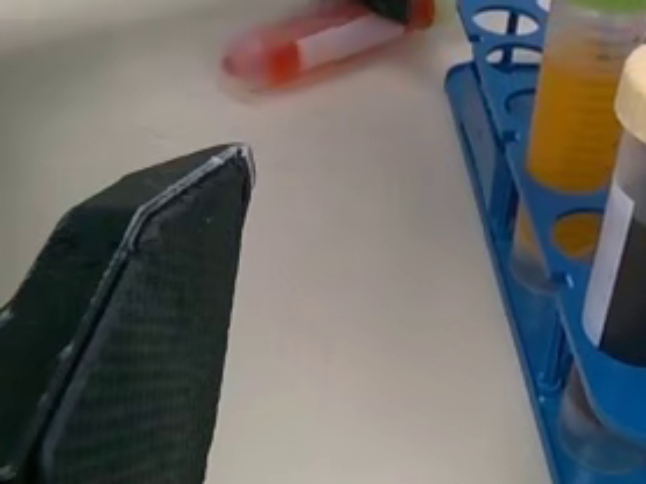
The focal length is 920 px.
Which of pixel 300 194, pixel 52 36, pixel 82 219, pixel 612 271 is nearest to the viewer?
pixel 82 219

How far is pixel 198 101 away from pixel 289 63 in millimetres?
39

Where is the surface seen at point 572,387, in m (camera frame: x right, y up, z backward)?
(0.063, -0.037, -0.232)

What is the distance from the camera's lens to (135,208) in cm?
8.0

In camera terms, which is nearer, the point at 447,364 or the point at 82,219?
the point at 82,219

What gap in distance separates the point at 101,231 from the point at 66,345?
0.042 feet

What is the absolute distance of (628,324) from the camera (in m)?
0.207

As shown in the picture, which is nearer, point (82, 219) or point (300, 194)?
point (82, 219)

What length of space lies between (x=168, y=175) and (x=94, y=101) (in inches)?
11.92

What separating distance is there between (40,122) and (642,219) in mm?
249

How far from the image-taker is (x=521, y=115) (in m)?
0.305

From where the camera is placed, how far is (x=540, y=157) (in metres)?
0.268

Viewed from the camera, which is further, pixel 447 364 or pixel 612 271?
pixel 447 364

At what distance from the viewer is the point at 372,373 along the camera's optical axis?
0.270m

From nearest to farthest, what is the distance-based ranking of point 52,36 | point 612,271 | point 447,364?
point 612,271, point 447,364, point 52,36

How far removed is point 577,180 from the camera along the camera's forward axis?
26.6 centimetres

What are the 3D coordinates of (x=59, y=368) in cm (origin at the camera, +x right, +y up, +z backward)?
(-1.7, -0.8, -6.6)

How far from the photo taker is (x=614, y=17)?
233 mm

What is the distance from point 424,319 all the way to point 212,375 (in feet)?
0.652

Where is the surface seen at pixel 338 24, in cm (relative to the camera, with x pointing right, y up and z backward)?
(0.7, 9.1, -38.4)

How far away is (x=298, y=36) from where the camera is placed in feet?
1.231

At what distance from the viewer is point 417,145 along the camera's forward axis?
1.175ft

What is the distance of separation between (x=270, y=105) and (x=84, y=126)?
7.0 centimetres
